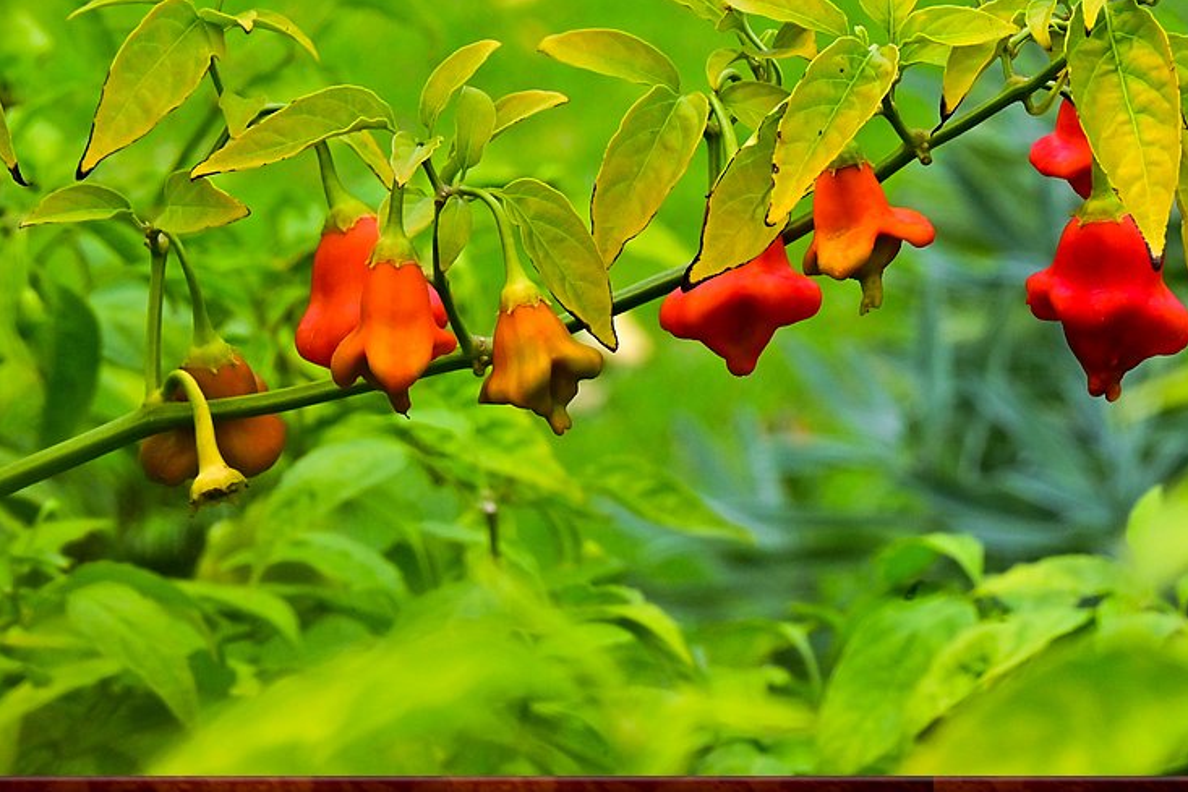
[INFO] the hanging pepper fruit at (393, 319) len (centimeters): 6.2
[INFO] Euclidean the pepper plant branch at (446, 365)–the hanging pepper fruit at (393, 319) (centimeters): 4.8
